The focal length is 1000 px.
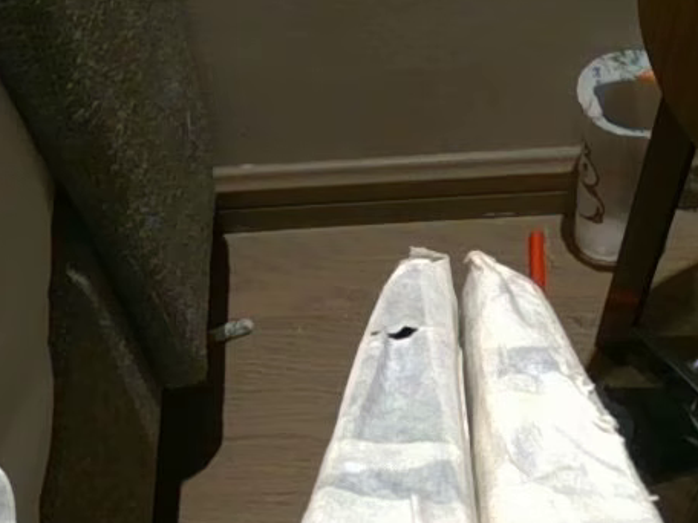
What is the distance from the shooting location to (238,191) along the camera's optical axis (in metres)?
0.951

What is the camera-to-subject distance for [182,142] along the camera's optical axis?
733mm

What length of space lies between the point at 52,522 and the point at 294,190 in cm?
52.4

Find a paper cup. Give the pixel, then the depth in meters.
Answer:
[613, 153], 0.792 meters

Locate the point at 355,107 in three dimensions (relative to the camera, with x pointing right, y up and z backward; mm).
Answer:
(6, 131, -877)

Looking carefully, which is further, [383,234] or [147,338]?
[383,234]

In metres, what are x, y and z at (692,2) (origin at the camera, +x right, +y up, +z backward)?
(0.130, 0.097, -0.382)

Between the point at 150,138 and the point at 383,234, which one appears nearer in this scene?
the point at 150,138

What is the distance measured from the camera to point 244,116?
34.95 inches

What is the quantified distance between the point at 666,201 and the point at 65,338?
411 mm

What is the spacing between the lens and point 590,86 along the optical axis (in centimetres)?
81.0

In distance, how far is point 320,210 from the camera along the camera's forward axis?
0.970 meters

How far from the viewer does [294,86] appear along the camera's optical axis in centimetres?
85.9

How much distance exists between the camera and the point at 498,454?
88 millimetres

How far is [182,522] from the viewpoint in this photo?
31.46 inches

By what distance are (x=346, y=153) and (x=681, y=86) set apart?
0.534 m

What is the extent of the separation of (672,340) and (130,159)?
0.527 meters
